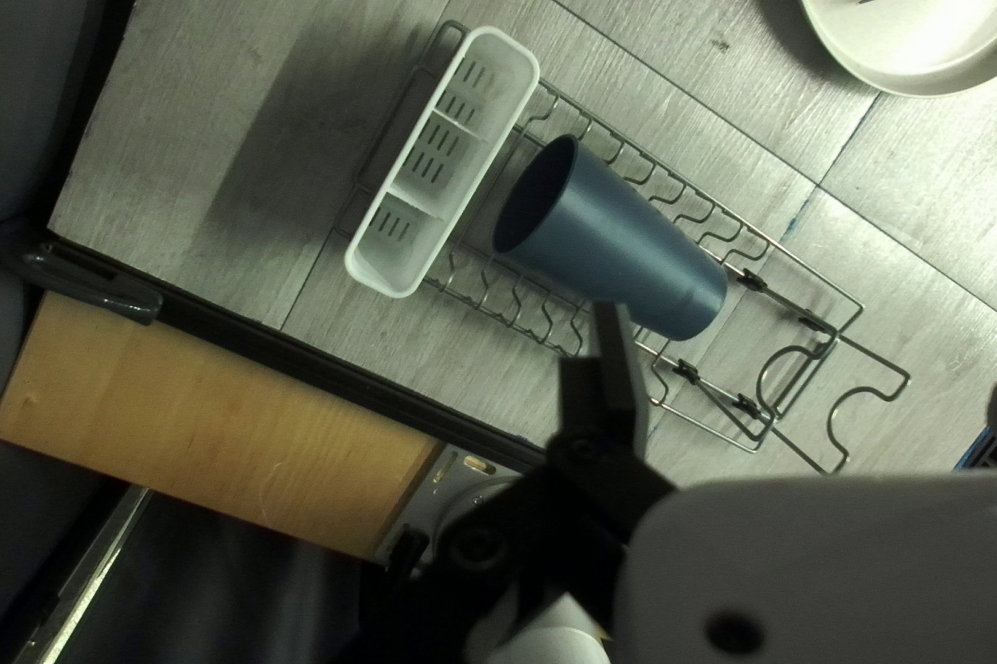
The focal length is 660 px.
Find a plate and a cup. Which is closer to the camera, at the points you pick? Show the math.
Plate: at (920, 47), depth ≈ 49.5 cm
Cup: at (583, 231), depth ≈ 39.5 cm
Depths: 39.5 < 49.5
Closer: cup
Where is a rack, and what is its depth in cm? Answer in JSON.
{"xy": [543, 312], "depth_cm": 51.2}
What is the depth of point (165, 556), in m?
0.527
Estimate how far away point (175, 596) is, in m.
0.505
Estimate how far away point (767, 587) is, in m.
0.069
